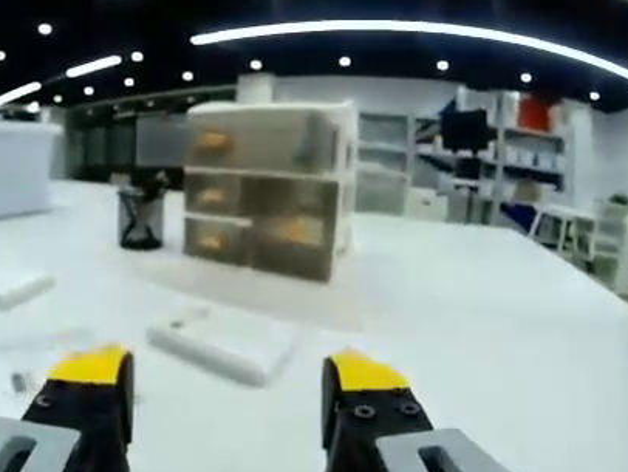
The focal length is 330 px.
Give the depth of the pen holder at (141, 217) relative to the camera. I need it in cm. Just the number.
48.3

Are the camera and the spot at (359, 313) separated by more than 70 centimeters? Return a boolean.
false

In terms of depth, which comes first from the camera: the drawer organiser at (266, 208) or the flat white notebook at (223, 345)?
flat white notebook

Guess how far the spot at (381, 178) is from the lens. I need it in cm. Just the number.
211.4

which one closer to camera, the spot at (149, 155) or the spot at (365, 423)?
spot at (365, 423)

